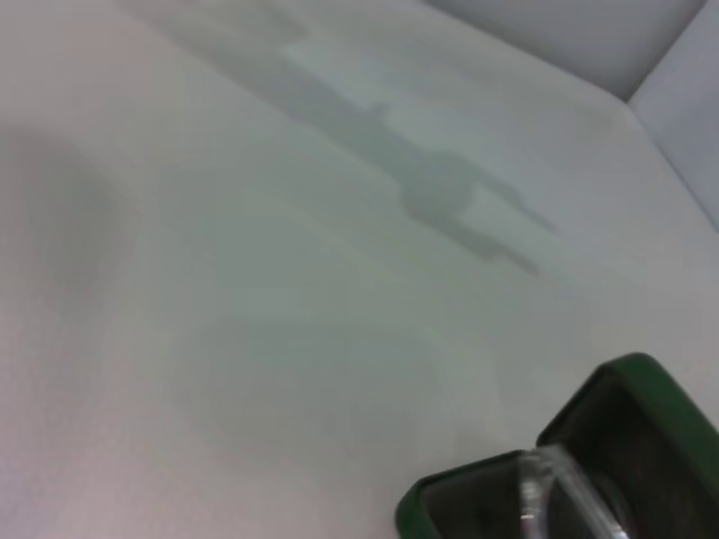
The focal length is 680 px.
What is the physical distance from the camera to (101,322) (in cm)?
24.4

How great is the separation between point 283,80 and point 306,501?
0.283m

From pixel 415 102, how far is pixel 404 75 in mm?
39

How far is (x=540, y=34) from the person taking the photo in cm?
66.5

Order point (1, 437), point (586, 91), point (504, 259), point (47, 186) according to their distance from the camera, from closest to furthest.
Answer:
point (1, 437) < point (47, 186) < point (504, 259) < point (586, 91)

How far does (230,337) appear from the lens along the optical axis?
26.5 centimetres

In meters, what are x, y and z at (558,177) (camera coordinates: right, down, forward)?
(0.143, -0.070, 0.511)

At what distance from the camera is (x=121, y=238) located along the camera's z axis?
0.276 m

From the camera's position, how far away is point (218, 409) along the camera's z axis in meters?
0.240

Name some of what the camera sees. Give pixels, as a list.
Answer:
- glasses (551, 484)

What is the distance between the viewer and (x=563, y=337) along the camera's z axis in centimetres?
36.5

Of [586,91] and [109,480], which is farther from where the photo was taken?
[586,91]

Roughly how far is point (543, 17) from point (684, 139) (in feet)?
0.572

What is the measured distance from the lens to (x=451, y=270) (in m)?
0.363

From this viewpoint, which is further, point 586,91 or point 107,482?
point 586,91

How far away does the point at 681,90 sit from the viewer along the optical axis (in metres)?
0.638

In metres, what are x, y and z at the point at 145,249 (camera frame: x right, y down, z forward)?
(-0.090, -0.009, 0.278)

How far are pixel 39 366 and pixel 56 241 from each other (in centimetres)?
5.8
